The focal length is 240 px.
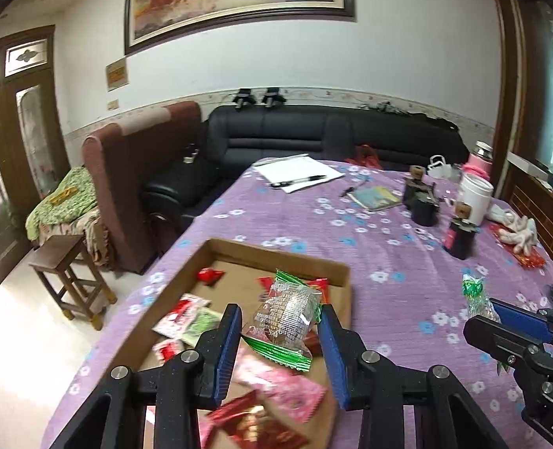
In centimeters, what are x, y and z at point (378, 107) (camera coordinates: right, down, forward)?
(68.5, -81.7, 140.9)

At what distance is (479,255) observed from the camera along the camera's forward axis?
1.120ft

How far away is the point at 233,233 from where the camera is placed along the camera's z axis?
1.326ft

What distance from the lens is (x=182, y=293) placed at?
28.3cm

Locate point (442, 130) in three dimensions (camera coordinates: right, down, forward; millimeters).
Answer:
(1087, -652, 1234)

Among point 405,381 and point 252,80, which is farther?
point 252,80

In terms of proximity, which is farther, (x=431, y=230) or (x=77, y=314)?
(x=77, y=314)

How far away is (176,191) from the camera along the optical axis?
3.907 ft

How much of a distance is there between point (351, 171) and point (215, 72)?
4.888 feet

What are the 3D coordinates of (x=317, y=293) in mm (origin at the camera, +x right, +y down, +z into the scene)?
(20, 33, 113)

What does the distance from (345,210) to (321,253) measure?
0.157m

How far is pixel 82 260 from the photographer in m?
1.417

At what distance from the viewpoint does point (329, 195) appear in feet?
1.754

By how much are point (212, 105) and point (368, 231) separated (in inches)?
66.95

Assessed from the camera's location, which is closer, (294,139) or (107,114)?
(294,139)

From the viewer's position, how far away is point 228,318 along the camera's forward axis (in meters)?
0.101

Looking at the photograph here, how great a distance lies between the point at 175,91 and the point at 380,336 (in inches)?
82.64

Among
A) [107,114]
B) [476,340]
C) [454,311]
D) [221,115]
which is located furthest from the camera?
[107,114]

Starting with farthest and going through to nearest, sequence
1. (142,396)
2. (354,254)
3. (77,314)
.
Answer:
1. (77,314)
2. (354,254)
3. (142,396)

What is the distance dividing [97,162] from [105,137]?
12.8cm

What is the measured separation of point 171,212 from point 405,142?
1448mm

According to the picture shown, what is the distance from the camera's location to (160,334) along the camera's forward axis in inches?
9.33

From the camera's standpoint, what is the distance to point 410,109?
1.380 m
